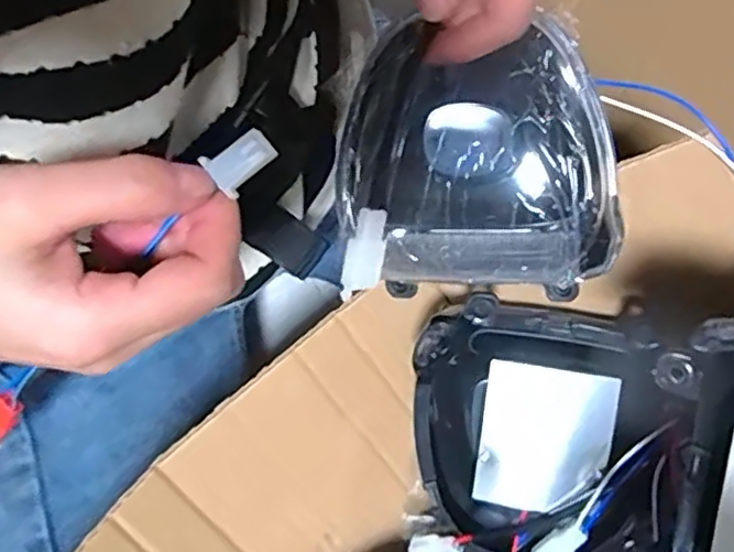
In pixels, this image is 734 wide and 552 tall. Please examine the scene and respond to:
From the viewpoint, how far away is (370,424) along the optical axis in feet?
1.26

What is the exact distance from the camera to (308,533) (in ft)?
1.27

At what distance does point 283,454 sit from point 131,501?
0.07m

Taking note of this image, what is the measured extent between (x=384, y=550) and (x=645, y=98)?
0.898 ft

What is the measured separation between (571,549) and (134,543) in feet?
0.65

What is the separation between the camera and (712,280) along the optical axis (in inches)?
13.06

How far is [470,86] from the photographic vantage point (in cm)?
29.7

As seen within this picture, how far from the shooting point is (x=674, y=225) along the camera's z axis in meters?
0.33

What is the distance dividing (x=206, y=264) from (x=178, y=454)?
0.535ft

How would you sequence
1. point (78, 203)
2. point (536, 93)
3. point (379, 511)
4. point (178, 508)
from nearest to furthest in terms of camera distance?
1. point (78, 203)
2. point (536, 93)
3. point (178, 508)
4. point (379, 511)

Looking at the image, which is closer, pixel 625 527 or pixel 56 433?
pixel 625 527

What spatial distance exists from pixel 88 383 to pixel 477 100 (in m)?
0.27

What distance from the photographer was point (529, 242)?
29.4 cm

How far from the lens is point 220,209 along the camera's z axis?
0.733 feet

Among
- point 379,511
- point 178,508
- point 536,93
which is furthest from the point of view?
point 379,511

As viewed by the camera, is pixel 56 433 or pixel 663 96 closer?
pixel 663 96

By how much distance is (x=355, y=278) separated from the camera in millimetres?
267

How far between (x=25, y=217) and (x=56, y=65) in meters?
0.05

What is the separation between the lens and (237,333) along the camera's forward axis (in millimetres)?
488

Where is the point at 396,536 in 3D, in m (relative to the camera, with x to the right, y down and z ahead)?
(0.020, 0.135, 0.405)

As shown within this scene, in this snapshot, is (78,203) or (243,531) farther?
(243,531)

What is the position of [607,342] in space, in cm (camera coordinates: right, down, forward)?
(12.0, 3.1, 33.9)

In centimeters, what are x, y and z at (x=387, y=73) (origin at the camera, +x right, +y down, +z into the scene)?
(1.1, -9.6, 31.7)
